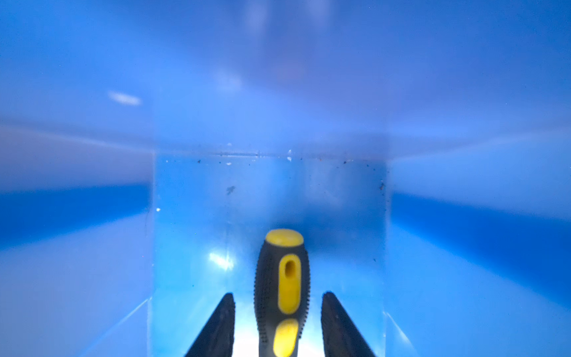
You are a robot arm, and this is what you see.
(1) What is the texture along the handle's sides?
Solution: The black sides of the handle have small ridges along their edges.
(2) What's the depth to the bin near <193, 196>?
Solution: The camera is 12.0 cm from the bin near <193, 196>.
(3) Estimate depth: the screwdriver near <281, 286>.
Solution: That's 9.3 cm.
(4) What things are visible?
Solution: A blue bin, a black and yellow tool handle and two dark gripper fingers are visible.
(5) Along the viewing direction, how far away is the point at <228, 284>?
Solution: Approximately 12.1 cm.
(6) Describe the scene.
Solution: The camera looks down into a smooth blue bin that is nearly empty. A black and yellow tool handle lies at the bottom, between two dark gripper fingers. Light reflects off the shiny surfaces, and small dark specks are scattered on the floor of the bin.
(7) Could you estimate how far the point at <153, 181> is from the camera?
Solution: Close to 12.0 cm.
